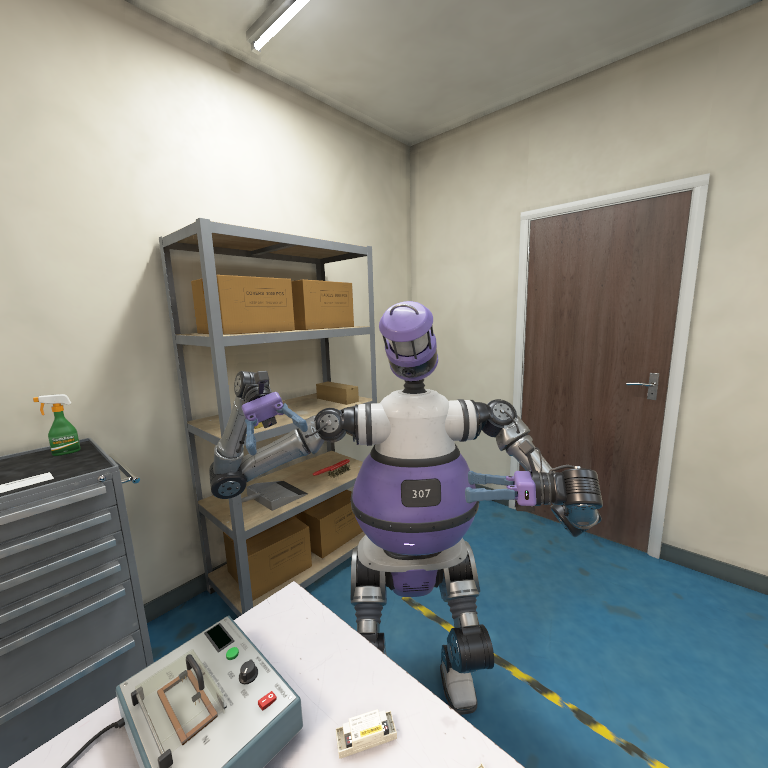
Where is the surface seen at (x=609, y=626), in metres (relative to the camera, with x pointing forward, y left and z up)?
(1.662, -1.037, -1.115)

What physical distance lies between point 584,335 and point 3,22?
2.834 metres

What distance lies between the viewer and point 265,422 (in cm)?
85.0

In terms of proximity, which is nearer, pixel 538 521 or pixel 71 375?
pixel 71 375

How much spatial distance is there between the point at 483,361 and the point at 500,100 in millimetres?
1631

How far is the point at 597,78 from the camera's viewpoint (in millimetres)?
1949

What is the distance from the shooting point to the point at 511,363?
252.1 centimetres

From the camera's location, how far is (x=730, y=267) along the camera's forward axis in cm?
172.5

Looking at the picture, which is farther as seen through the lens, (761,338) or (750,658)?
(761,338)

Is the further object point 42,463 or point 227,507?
point 227,507

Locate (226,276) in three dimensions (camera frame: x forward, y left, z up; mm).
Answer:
(1474, 642, 438)

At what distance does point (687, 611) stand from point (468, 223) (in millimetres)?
2531

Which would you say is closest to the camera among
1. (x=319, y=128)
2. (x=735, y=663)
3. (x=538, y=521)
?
(x=735, y=663)

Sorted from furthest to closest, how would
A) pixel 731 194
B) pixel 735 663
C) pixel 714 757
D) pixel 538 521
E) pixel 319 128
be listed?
pixel 538 521, pixel 319 128, pixel 731 194, pixel 735 663, pixel 714 757

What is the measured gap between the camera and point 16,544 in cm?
101.1

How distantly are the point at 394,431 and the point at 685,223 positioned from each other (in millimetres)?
1902

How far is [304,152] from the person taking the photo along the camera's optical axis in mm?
2120

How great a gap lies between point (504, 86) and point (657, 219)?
3.735 feet

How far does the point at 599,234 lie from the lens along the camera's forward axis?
205.2 cm

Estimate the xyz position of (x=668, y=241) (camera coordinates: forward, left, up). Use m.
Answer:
(1.857, -1.462, 0.732)

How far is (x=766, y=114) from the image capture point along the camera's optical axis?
157.6 centimetres

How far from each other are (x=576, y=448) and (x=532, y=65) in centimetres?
217.8

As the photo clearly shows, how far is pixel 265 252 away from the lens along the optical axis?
6.102 ft
